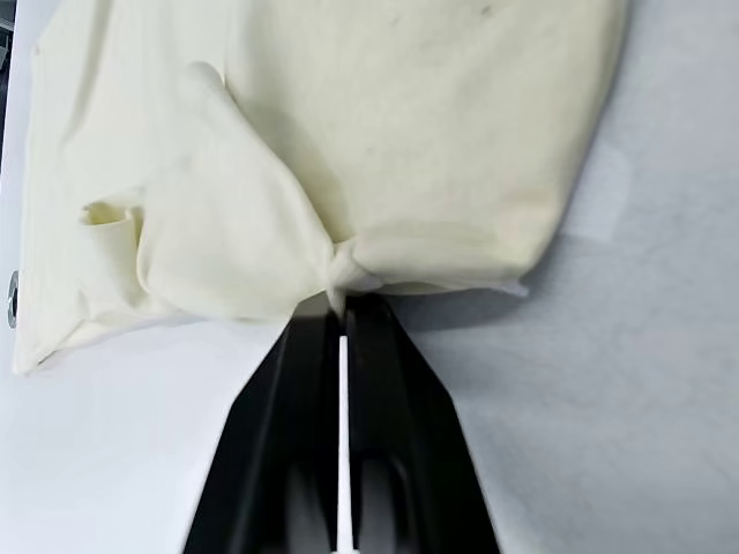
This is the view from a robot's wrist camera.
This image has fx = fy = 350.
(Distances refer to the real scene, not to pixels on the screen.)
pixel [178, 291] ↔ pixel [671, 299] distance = 15cm
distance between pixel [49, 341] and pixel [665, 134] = 35cm
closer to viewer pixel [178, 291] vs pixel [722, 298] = Pixel [722, 298]
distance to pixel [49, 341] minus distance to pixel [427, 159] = 18cm
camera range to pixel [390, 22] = 8cm
